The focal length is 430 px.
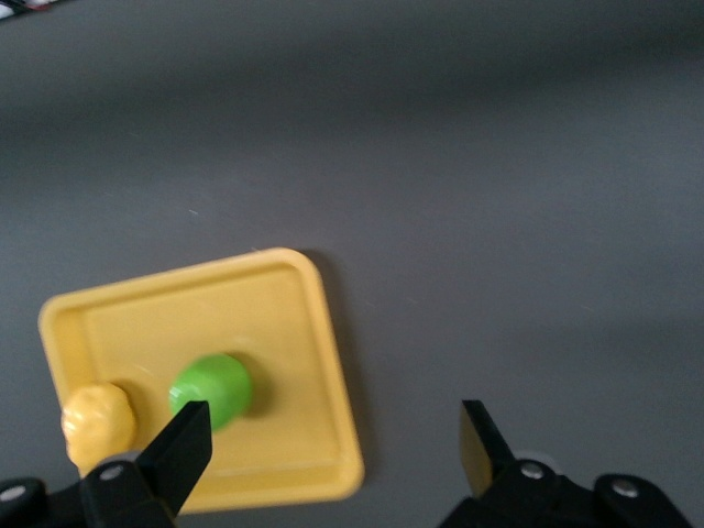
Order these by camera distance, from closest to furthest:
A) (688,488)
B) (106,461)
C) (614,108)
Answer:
(614,108)
(688,488)
(106,461)

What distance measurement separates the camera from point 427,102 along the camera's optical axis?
404 millimetres

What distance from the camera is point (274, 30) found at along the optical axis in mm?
418

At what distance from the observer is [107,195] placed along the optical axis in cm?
46.7

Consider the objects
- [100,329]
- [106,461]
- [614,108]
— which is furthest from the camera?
[100,329]

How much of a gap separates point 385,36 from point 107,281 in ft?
1.302

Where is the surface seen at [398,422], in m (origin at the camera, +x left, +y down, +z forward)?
(-0.046, 0.165, 0.446)

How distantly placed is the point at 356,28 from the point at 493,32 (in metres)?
0.127

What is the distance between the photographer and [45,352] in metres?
0.504

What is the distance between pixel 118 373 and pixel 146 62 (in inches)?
13.64

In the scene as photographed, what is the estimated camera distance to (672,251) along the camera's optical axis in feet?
1.264

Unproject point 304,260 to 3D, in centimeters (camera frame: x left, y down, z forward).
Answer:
(4.9, -0.5, 41.1)

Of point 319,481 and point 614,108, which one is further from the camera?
point 319,481

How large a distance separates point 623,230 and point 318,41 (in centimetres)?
34.0

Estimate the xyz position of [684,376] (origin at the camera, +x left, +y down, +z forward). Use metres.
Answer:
(-0.310, 0.104, 0.396)

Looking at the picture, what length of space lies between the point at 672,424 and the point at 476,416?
392mm

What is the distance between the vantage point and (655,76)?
37.1 cm

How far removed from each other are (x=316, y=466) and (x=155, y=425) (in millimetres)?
194

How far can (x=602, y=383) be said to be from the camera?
0.409 meters

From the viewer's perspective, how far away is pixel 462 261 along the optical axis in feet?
1.365

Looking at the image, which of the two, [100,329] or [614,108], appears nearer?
[614,108]

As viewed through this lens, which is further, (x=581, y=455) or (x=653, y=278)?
(x=581, y=455)

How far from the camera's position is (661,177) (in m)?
0.380
